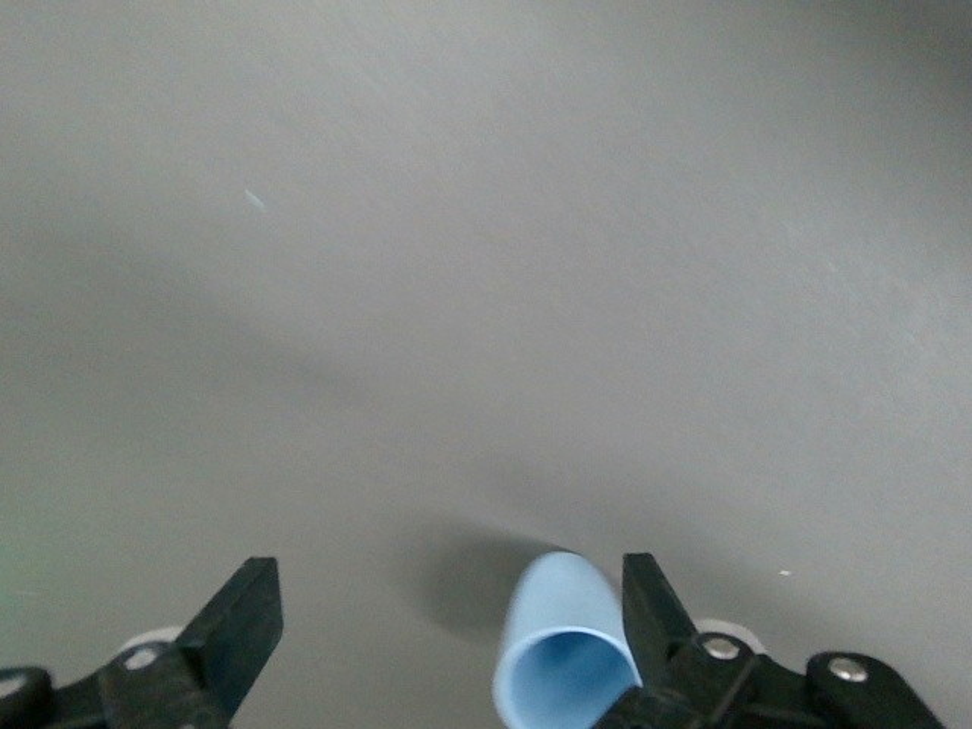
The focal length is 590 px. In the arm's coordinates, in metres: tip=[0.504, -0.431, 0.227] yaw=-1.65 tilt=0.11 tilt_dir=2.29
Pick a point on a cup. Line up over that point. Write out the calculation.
Cup: pixel (555, 614)
Spot straight below the gripper: (502, 406)
Offset right in the picture: about 0.031 m
Offset up in the picture: about -0.089 m
Picture right, in the arm's axes = (cos(yaw), sin(yaw)) = (cos(-1.65), sin(-1.65)) = (-0.079, -0.997)
Picture up, in the arm's axes = (-sin(yaw), cos(yaw)) = (0.997, -0.079)
Move = offset right * picture right + offset up * picture up = 0.031 * (-0.079, -0.997) + (-0.089) * (0.997, -0.079) = (-0.091, -0.024) m
Target = tip + move = (0.504, -0.431) + (-0.091, -0.024) = (0.413, -0.455) m
Length of the move = sqrt((-0.091)^2 + (-0.024)^2) = 0.094 m
Lined up to begin with (within 0.02 m)? 0.094 >= 0.02, so no
